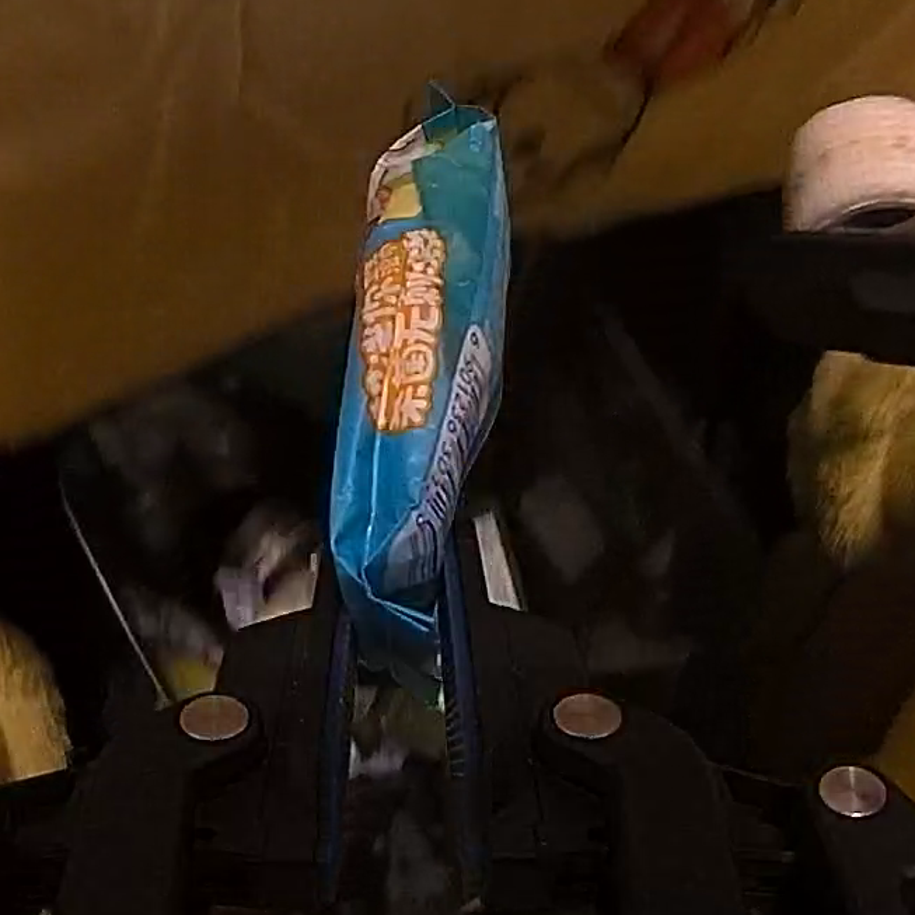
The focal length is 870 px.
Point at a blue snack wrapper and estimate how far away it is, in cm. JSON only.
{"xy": [419, 397], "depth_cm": 10.3}
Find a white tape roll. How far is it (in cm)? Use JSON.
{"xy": [872, 163], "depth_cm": 11.6}
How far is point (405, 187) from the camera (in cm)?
12.4
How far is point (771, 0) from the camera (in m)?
0.189
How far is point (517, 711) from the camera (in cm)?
8.0
